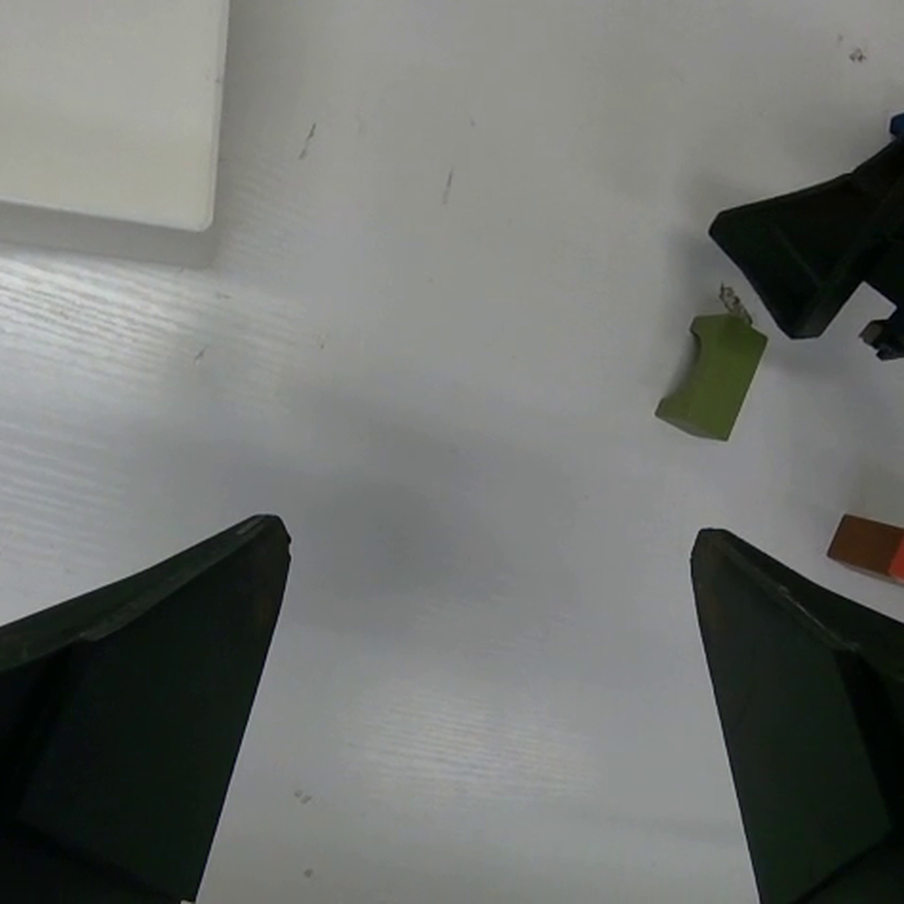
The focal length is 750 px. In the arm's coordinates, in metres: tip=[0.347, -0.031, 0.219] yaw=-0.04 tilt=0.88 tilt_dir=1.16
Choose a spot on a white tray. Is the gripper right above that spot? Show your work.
White tray: pixel (65, 105)
Where the gripper would land: (319, 454)
Error right in the image ~ -0.097 m
Error up in the image ~ 0.137 m
Image right, in the arm's axes = (cos(yaw), sin(yaw)) = (cos(-0.04), sin(-0.04)) = (0.999, -0.040)
Image up, in the arm's axes = (-sin(yaw), cos(yaw)) = (0.040, 0.999)
Move = error right * image right + error up * image up = -0.097 * (0.999, -0.040) + 0.137 * (0.040, 0.999) = (-0.091, 0.141) m
Goal = tip + move = (0.347, -0.031) + (-0.091, 0.141) = (0.256, 0.110) m
Length of the move = sqrt((-0.091)**2 + 0.141**2) = 0.168 m
Lined up (within 0.02 m)? 0.168 >= 0.02, so no
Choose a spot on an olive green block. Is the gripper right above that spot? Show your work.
Olive green block: pixel (708, 404)
Where the gripper would land: (319, 454)
Error right in the image ~ 0.189 m
Error up in the image ~ 0.024 m
Image right, in the arm's axes = (cos(yaw), sin(yaw)) = (cos(-0.04), sin(-0.04)) = (0.999, -0.040)
Image up, in the arm's axes = (-sin(yaw), cos(yaw)) = (0.040, 0.999)
Move = error right * image right + error up * image up = 0.189 * (0.999, -0.040) + 0.024 * (0.040, 0.999) = (0.190, 0.016) m
Goal = tip + move = (0.347, -0.031) + (0.190, 0.016) = (0.537, -0.015) m
Length of the move = sqrt(0.190**2 + 0.016**2) = 0.191 m
Lined up (within 0.02 m)? 0.191 >= 0.02, so no
